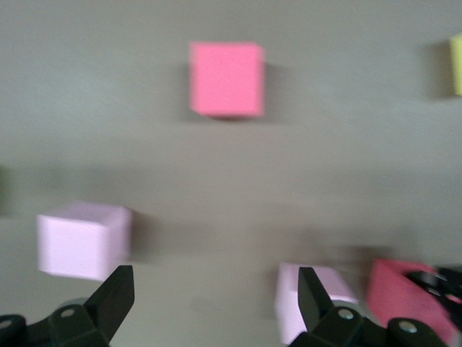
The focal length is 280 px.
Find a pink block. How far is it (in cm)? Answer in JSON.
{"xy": [227, 69], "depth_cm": 24.7}
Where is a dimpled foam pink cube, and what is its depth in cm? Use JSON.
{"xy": [84, 236], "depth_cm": 27.1}
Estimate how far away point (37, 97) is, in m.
0.315
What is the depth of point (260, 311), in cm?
34.8
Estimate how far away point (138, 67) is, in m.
0.306
